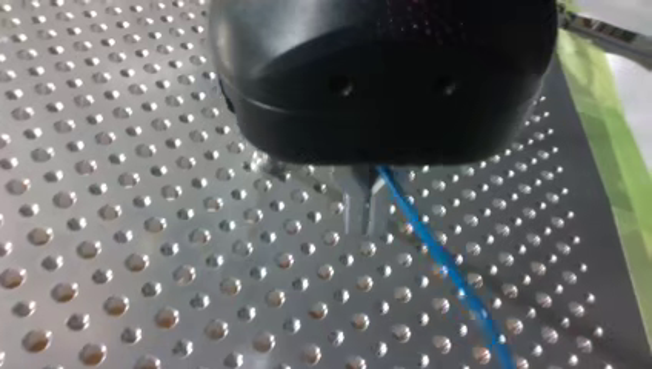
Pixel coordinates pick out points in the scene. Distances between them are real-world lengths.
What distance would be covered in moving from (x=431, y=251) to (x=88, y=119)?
0.190m

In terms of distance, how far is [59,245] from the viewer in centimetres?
19.4

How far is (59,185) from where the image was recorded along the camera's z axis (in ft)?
0.690

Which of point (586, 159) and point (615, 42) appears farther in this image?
point (615, 42)

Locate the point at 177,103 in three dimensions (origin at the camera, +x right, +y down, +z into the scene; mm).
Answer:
(-87, -54, 265)

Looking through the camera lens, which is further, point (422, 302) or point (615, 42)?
point (615, 42)

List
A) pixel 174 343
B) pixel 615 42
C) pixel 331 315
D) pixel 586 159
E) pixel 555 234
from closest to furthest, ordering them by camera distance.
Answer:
1. pixel 174 343
2. pixel 331 315
3. pixel 555 234
4. pixel 586 159
5. pixel 615 42

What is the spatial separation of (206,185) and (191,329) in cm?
7.5

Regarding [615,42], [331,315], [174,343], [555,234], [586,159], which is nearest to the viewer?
[174,343]

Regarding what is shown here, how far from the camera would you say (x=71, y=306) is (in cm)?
18.1

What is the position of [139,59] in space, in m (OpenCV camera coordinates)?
(-0.112, -0.082, 0.273)

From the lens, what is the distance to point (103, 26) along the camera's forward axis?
283mm

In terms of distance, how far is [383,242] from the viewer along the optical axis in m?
0.244

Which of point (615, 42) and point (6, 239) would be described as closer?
point (6, 239)

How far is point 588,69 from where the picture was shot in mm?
423

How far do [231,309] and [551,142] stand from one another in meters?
0.265

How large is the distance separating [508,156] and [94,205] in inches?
9.96

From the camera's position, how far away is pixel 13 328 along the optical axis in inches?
6.70

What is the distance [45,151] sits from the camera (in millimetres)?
219

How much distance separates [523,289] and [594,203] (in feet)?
0.350

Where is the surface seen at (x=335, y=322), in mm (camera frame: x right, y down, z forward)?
(2, 55, 208)

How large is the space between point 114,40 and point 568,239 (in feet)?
0.972

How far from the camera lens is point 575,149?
13.62 inches
